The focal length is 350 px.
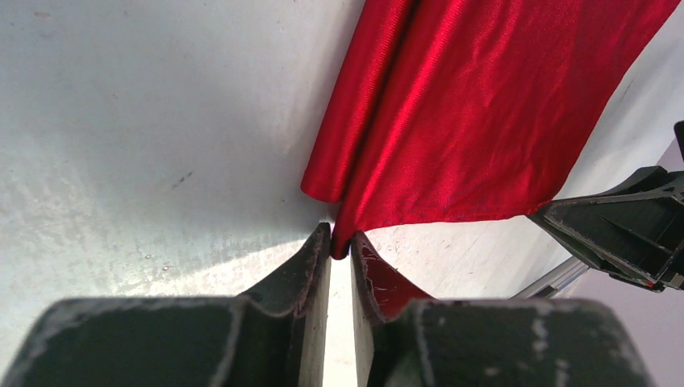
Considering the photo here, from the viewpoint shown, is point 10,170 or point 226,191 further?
point 226,191

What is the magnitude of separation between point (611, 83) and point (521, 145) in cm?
10.0

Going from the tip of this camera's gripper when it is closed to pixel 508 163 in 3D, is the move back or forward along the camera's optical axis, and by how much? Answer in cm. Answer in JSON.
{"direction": "forward", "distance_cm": 7.2}

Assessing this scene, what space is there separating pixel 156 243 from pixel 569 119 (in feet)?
0.853

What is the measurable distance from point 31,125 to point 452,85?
0.474ft

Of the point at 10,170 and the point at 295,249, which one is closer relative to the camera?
the point at 10,170

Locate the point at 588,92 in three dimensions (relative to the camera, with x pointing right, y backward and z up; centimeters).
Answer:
(16.7, -23.4, 7.0)

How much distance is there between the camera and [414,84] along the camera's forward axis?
0.131 m

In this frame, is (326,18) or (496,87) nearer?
(326,18)

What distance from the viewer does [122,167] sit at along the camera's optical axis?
0.092 m

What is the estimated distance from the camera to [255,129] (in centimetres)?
10.9

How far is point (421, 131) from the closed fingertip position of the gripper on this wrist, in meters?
0.059

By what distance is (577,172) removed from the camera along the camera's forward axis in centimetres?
32.5

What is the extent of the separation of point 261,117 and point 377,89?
0.043 meters

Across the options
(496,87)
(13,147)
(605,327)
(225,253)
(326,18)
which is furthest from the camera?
(496,87)

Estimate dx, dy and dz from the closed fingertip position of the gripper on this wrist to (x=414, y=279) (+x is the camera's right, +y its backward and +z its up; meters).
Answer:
(0.050, -0.088, -0.040)

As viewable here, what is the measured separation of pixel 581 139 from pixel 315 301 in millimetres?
272

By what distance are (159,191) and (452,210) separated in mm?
160

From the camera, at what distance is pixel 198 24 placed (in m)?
0.085

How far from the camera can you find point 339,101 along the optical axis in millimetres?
119

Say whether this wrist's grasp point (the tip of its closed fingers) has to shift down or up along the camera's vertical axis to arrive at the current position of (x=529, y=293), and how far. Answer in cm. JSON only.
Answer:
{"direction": "down", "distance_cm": 11.8}

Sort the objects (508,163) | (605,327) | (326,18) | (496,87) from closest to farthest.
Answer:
(605,327)
(326,18)
(496,87)
(508,163)

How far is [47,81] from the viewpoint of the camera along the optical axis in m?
0.074

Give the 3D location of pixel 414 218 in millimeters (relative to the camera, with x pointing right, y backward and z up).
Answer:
(39, -189, -13)

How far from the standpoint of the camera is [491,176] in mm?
217

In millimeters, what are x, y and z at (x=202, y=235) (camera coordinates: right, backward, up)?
(-48, -118, -14)

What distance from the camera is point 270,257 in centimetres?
14.3
